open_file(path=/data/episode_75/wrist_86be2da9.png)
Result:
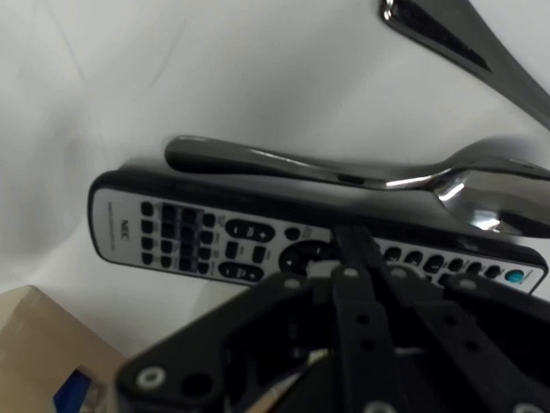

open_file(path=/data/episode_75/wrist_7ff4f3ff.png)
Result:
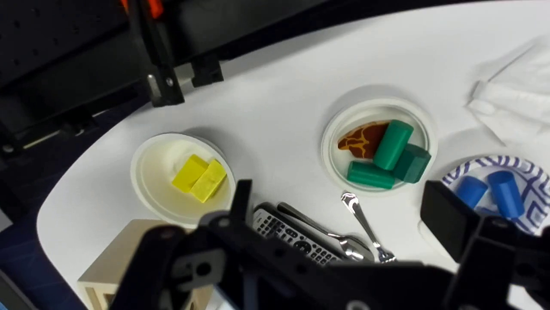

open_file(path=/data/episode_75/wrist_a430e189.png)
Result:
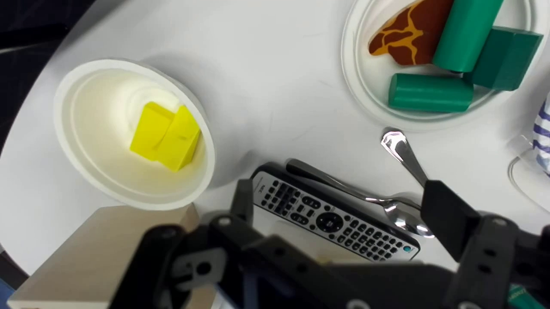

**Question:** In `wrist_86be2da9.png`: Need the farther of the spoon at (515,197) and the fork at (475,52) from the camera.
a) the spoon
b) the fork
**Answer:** a

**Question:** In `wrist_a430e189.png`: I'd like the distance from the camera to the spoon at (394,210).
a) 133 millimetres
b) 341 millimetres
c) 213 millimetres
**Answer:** b

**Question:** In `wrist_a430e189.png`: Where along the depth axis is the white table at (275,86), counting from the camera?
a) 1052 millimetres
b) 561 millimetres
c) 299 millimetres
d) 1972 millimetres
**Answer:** c

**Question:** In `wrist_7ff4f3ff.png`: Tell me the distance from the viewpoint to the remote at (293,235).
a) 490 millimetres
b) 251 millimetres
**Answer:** a

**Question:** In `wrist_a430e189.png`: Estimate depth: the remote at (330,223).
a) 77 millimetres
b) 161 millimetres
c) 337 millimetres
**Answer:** c

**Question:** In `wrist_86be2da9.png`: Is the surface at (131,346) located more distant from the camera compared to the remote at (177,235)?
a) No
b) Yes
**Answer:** b

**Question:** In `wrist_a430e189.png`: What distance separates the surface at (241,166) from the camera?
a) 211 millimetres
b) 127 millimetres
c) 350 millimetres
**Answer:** c

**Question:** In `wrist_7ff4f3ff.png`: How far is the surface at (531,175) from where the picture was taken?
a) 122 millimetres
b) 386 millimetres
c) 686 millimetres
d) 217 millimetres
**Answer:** b

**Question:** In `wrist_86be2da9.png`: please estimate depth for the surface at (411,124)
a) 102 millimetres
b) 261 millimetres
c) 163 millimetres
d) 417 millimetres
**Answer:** c

